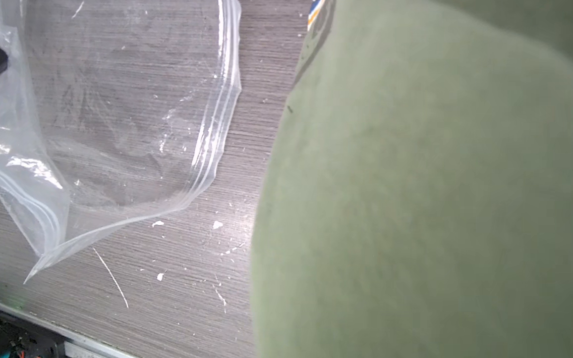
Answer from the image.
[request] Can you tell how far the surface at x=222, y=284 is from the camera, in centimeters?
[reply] 37.4 cm.
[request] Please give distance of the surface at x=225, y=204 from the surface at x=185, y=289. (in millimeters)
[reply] 118 mm.
